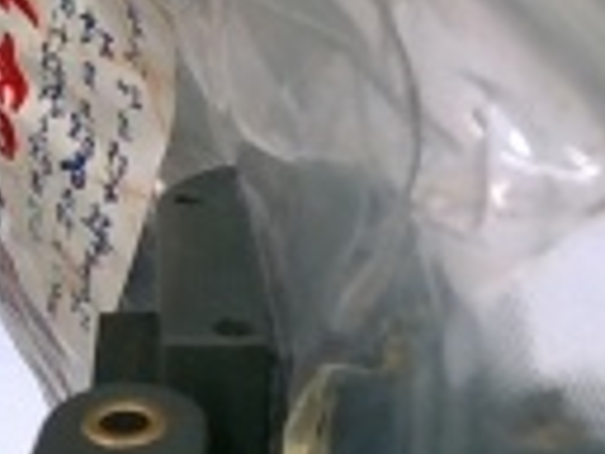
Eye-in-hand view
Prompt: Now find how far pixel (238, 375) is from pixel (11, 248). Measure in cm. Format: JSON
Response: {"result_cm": 8.8}

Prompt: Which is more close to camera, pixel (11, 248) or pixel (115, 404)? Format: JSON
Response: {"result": "pixel (115, 404)"}

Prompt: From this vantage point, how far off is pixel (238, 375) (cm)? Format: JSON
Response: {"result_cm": 7.8}

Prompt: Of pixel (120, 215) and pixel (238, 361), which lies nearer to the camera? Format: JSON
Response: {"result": "pixel (238, 361)"}

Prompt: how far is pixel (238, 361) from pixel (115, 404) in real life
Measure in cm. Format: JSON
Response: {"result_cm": 1.1}

